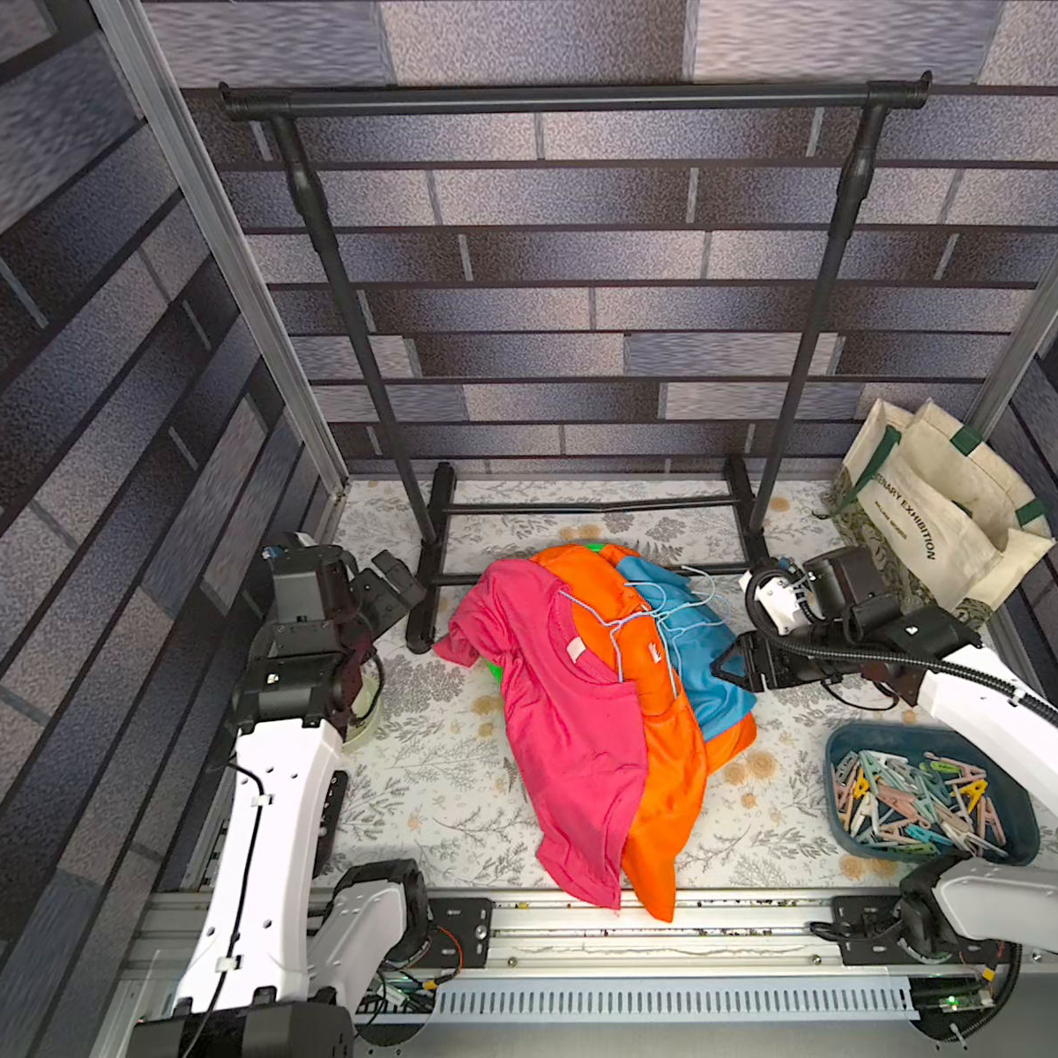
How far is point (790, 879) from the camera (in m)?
0.80
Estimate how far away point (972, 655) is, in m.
0.54
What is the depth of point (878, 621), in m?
0.62
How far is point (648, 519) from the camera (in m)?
1.17
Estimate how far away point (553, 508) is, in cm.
121.4
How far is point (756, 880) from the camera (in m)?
0.80
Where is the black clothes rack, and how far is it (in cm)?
(744, 507), 115.1 cm
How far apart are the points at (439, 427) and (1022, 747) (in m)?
1.02
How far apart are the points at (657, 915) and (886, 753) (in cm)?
38.0
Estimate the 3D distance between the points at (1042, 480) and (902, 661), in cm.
65.2
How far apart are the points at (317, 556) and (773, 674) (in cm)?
46.5
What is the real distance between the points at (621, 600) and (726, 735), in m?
0.24
